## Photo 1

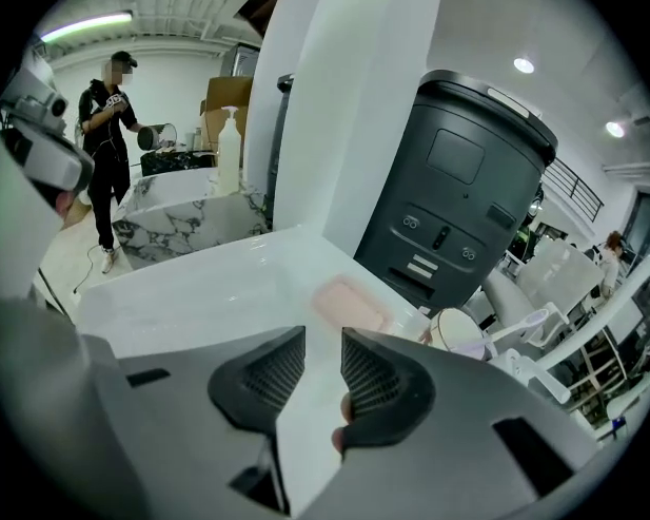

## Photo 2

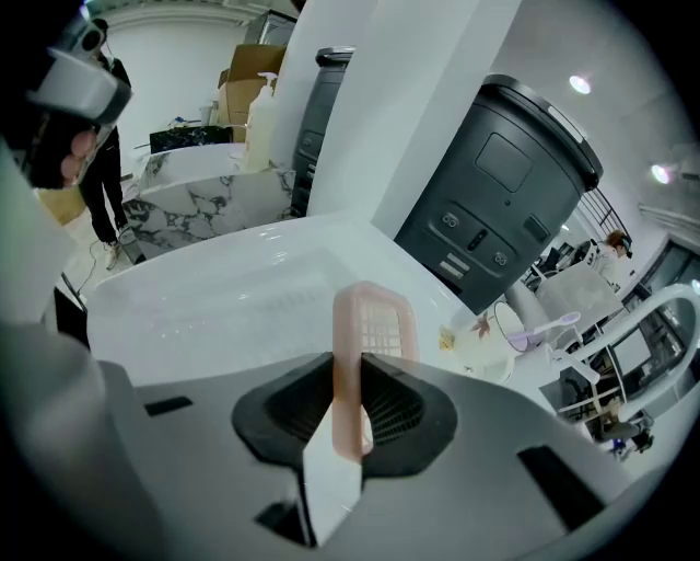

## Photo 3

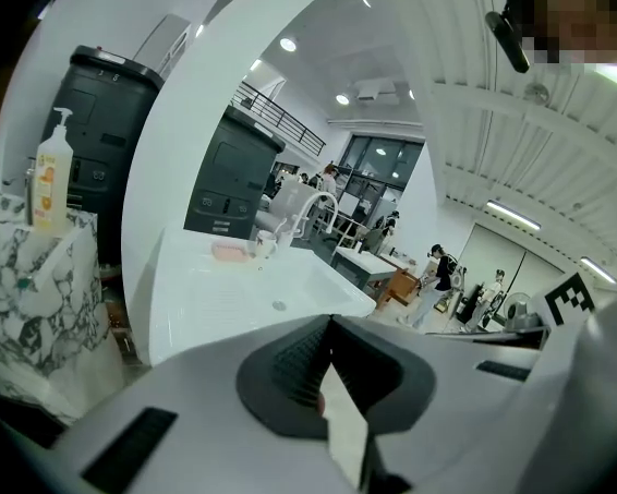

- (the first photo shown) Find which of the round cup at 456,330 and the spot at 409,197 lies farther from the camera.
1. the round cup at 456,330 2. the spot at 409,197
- 2
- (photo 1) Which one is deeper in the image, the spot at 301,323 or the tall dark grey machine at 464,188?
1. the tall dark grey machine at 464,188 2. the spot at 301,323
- 1
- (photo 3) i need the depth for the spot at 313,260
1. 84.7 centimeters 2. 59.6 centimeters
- 1
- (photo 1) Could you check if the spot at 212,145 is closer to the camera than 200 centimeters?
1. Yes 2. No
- 1
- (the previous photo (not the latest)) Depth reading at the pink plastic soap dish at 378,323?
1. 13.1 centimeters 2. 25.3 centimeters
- 1
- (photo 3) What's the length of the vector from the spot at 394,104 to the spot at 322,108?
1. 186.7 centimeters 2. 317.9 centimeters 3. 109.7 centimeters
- 2
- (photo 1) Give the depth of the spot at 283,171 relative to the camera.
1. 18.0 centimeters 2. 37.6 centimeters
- 2
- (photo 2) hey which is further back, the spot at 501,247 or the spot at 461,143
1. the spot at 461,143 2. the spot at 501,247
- 2
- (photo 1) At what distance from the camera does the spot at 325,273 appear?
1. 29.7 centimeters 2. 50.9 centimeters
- 1
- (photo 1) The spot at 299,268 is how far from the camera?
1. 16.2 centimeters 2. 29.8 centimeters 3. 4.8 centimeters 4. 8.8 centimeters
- 2
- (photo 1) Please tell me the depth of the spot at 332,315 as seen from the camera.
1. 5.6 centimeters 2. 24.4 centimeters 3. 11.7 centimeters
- 2
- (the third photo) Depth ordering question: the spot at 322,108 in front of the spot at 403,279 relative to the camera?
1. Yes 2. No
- 2
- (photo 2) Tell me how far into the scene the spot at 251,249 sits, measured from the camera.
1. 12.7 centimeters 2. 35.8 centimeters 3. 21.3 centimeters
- 3
